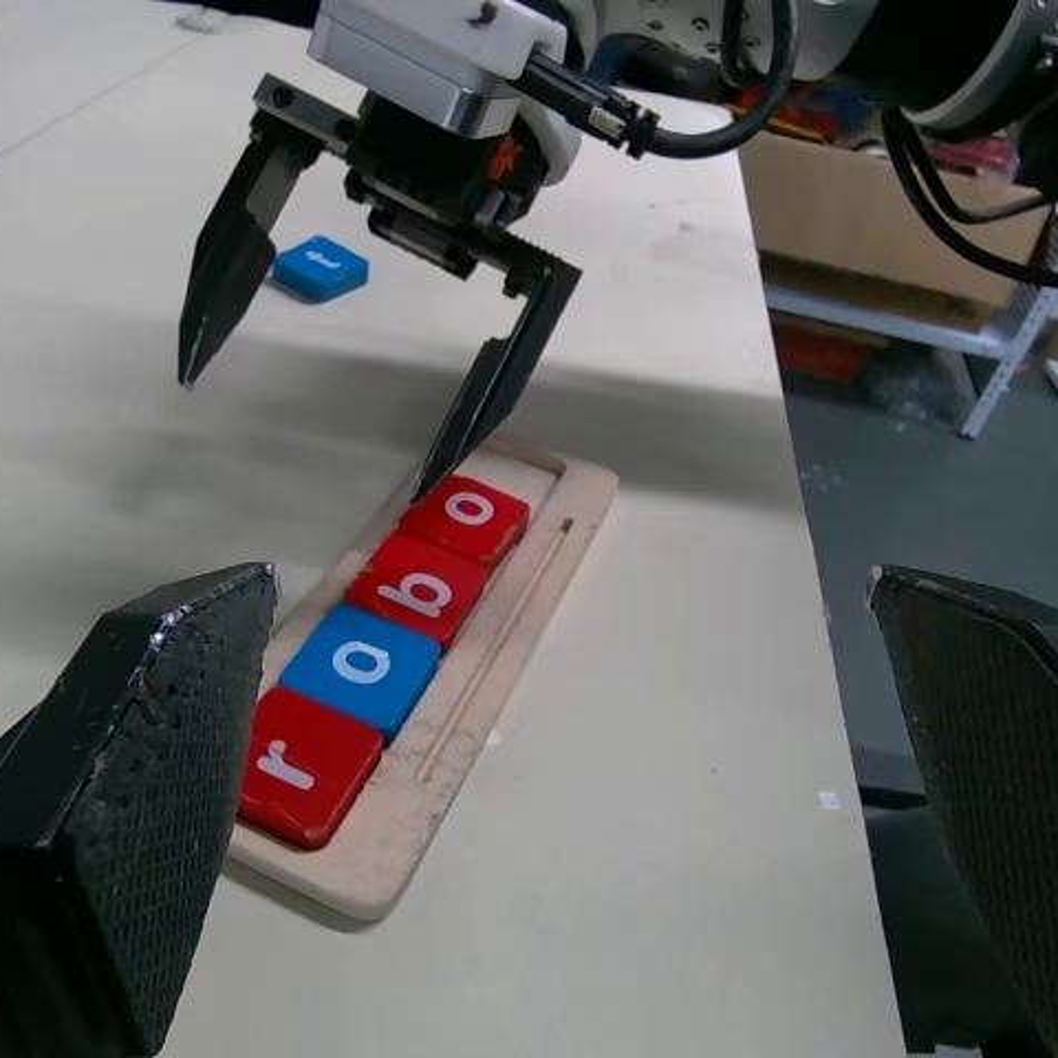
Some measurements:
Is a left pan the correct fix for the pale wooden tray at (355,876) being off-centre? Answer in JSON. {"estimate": "yes"}
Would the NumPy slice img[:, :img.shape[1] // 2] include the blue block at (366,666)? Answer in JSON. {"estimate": "yes"}
